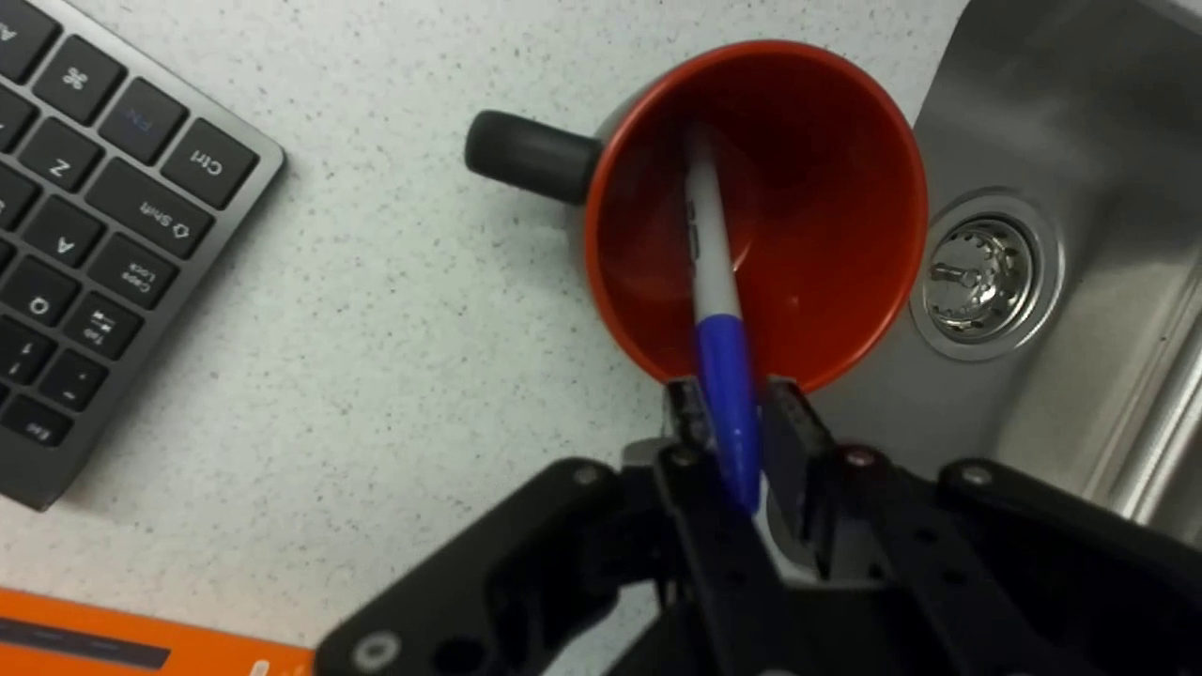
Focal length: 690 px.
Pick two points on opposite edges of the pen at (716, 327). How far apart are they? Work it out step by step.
Actual size: about 1.2 cm
Opposite edges: (695, 331), (743, 323)
Apparent size = sqrt((743 - 695)^2 + (331 - 323)^2) = 49 px
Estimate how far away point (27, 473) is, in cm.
20.9
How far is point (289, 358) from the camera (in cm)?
23.6
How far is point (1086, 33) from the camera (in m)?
0.311
